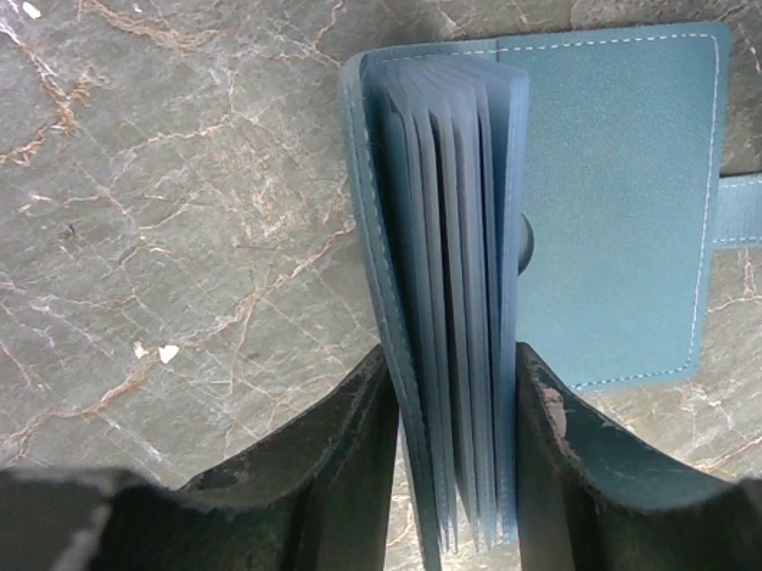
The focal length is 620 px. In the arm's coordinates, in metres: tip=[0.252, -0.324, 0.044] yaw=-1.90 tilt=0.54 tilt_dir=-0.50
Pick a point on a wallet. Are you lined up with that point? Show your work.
Wallet: at (464, 135)
Where the gripper would land: (450, 357)
Offset right in the picture ≈ 0.000 m
Offset up in the picture ≈ 0.056 m
Picture right, in the arm's axes = (cos(yaw), sin(yaw)) = (cos(-1.90), sin(-1.90)) = (-0.323, -0.946)
Picture up, in the arm's axes = (-sin(yaw), cos(yaw)) = (0.946, -0.323)
Move = offset right × picture right + offset up × picture up = 0.000 × (-0.323, -0.946) + 0.056 × (0.946, -0.323) = (0.053, -0.018) m
New position = tip + move = (0.252, -0.324) + (0.053, -0.018) = (0.305, -0.342) m
Length of the move = √(0.053² + (-0.018)²) = 0.056 m
Lined up (within 0.02 m)? 0.056 ≥ 0.02, so no
